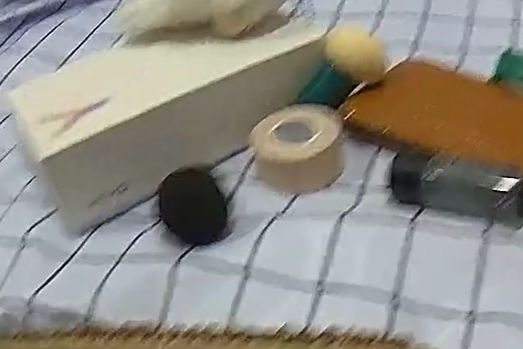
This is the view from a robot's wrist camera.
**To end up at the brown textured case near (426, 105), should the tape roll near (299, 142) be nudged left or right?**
Right.

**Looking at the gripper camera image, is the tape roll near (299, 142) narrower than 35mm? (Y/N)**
N.

